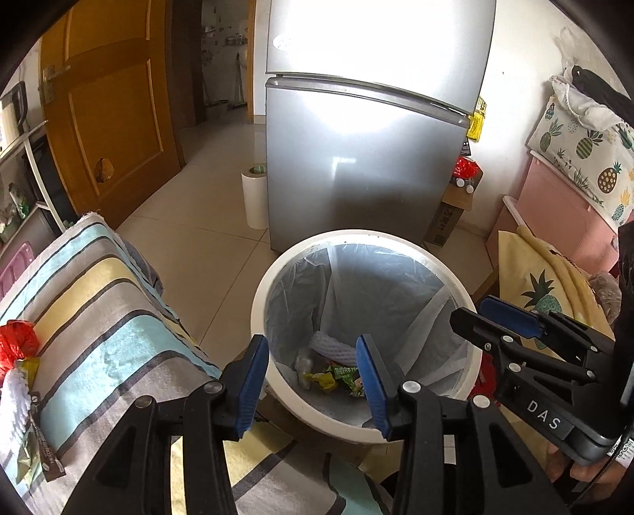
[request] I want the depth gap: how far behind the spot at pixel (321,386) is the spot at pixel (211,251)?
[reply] 0.571 m
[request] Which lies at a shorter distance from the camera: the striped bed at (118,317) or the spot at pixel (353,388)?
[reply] the striped bed at (118,317)
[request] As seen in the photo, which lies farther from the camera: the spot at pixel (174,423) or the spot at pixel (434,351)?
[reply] the spot at pixel (434,351)
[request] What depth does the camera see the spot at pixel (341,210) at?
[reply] 0.644 m
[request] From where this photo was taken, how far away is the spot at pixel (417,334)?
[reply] 0.311 m
